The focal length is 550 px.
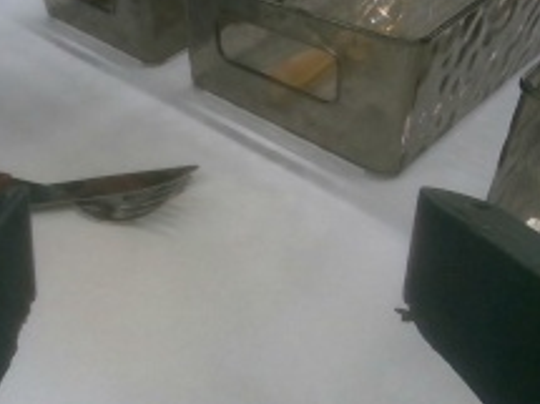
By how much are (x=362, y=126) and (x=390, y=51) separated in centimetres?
4.4

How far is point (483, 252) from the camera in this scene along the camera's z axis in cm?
8.7

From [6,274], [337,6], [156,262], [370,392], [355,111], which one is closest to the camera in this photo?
[6,274]

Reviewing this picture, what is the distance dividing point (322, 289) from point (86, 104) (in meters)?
0.20

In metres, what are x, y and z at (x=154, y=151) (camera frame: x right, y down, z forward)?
(-0.067, -0.029, 0.306)

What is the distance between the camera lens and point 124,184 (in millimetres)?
275

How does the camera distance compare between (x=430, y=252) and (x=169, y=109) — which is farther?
(x=169, y=109)

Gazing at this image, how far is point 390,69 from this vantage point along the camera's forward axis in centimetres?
24.9

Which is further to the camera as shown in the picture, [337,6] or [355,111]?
[337,6]

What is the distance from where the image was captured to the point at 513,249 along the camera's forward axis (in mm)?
83

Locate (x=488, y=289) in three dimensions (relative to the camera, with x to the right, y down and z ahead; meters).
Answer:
(0.031, 0.013, 0.086)

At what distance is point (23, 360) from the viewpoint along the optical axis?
207mm

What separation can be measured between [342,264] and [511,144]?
81 mm

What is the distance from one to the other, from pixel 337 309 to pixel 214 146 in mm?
122

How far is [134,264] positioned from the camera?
0.25 metres

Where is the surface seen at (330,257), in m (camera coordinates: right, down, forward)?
(0.025, 0.024, 0.251)

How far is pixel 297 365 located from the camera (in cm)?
21.3

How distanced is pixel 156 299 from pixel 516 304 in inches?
6.82

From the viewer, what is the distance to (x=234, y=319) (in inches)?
8.91

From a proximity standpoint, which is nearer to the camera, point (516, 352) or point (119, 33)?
point (516, 352)

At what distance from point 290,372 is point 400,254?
0.08 m

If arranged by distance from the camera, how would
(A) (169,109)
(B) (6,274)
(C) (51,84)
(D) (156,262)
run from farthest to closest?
(C) (51,84) > (A) (169,109) > (D) (156,262) > (B) (6,274)

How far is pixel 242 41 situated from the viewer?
0.30 m
